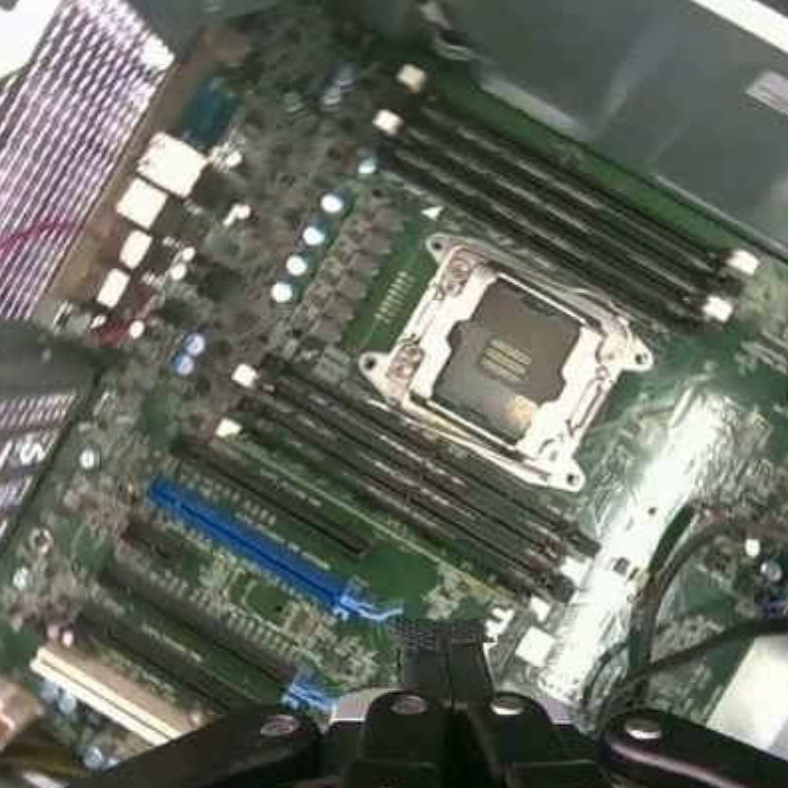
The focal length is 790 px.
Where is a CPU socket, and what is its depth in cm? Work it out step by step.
Location: (508, 359)
Edge pixels: (417, 309), (599, 408)
Size in the image = √((599 − 417)² + (408 − 309)²) = 207 px
Physical size ≈ 8.3 cm
Depth = focal length × physical size / size in the image = 790 × 8.3 / 207 = 31.7 cm
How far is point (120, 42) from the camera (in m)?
0.25
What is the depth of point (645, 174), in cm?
31.3
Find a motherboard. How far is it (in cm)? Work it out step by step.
Location: (436, 367)
Edge pixels: (89, 306), (632, 612)
Size in the image = √((632 − 89)² + (612 − 306)²) = 623 px
Physical size ≈ 25.3 cm
Depth = focal length × physical size / size in the image = 790 × 25.3 / 623 = 32.1 cm
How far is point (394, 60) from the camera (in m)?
0.32
